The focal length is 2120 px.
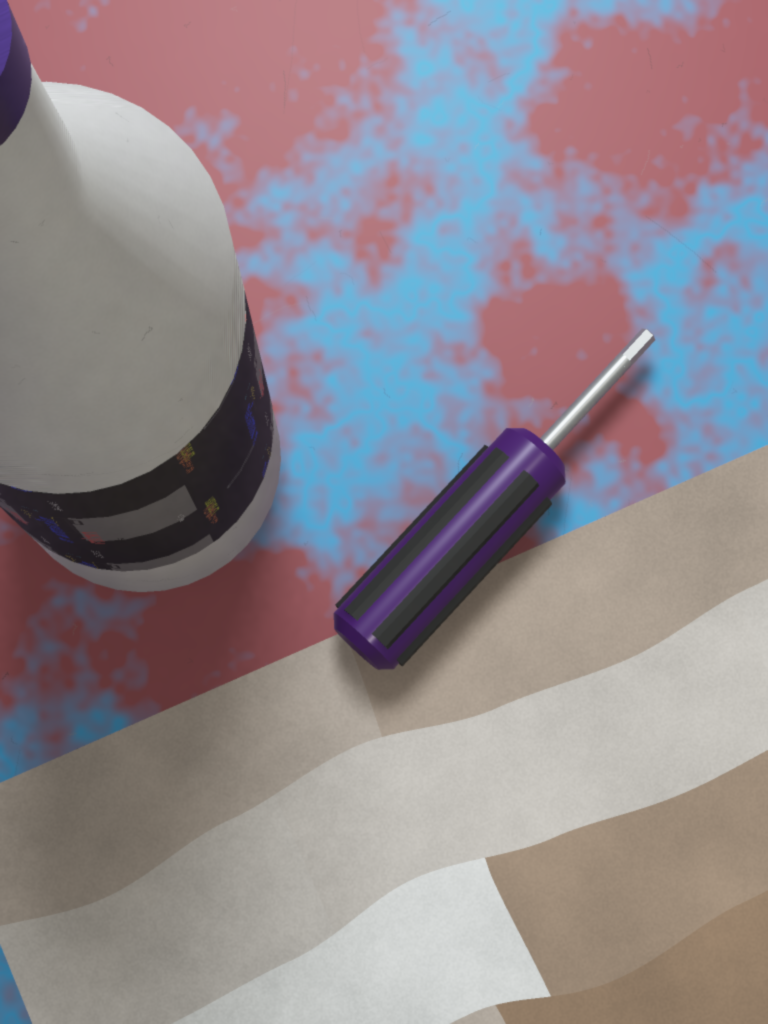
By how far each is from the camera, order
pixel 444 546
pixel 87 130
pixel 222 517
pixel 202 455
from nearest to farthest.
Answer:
pixel 87 130 < pixel 202 455 < pixel 222 517 < pixel 444 546

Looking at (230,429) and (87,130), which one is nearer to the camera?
(87,130)

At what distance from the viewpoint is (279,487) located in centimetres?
59.4

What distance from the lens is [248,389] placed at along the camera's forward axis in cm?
47.4

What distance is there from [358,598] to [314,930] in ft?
0.298

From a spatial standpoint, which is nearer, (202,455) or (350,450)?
(202,455)

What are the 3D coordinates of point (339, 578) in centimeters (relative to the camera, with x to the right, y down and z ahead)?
(-1.2, 1.8, 58.9)

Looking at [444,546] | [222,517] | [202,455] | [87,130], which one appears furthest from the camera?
[444,546]

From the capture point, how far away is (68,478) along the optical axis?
42.6 centimetres

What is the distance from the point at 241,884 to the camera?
575 millimetres

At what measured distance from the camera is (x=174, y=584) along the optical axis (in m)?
0.583

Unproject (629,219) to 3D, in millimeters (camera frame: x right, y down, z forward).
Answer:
(70, -84, 607)

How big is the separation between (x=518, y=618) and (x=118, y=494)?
16.9cm

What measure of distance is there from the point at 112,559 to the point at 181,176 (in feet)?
0.496

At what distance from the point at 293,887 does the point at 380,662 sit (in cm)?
6.6

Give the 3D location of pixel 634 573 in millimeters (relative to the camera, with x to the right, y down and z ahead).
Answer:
(70, 17, 589)

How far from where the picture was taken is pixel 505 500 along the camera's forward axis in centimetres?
56.9

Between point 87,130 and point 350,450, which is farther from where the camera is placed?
point 350,450

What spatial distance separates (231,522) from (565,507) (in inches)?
3.98

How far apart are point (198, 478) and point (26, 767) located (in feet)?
0.464

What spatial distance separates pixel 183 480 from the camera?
46.8cm

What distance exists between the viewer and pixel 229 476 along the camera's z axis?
50.3cm

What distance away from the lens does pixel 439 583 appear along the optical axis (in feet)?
1.856
